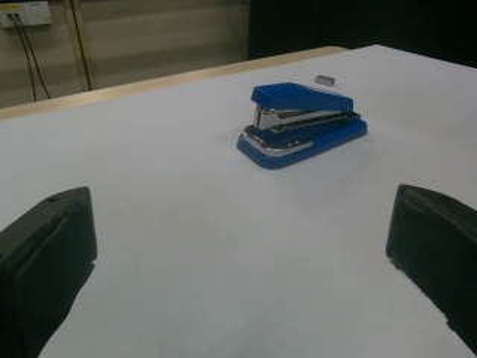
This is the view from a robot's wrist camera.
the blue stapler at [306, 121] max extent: 11.0 cm.
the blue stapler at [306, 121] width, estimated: 6.8 cm.
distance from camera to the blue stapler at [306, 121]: 29.6 cm.
